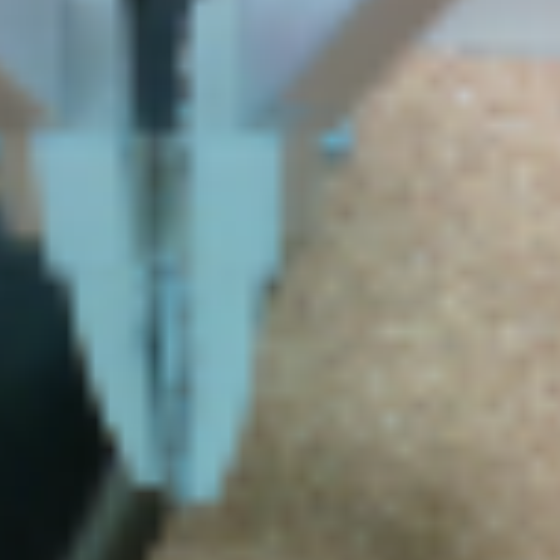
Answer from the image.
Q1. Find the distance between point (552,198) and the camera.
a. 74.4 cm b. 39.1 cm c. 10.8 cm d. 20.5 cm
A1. b.

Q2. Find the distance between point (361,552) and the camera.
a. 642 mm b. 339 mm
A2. b.

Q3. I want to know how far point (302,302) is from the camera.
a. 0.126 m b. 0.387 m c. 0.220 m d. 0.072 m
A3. b.

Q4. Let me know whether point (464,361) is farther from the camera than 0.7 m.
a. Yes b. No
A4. b.

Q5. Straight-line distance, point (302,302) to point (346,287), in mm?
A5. 12 mm.

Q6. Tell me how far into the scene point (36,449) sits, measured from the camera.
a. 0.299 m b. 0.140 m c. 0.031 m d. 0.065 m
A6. a.

